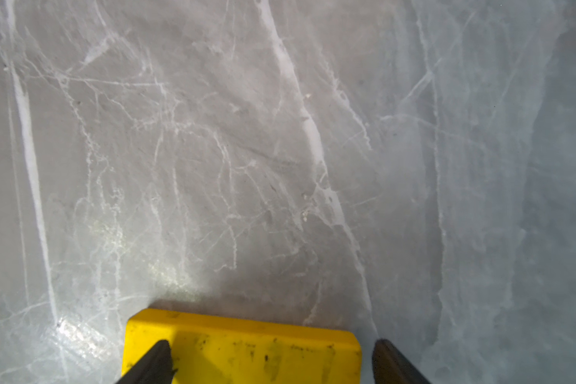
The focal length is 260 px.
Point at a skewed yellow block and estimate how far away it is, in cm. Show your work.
Pixel: (256, 370)
Opposite edges: (124, 355), (359, 382)
Span in the image = √((359 − 124)² + (382 − 355)²) = 237 px
True span ≈ 8.9 cm
Distance from the camera = focal length × true span / span in the image = 260 × 8.9 / 237 = 9.8 cm
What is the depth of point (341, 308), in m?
0.111
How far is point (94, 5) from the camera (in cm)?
12.0
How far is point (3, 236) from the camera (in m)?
0.116
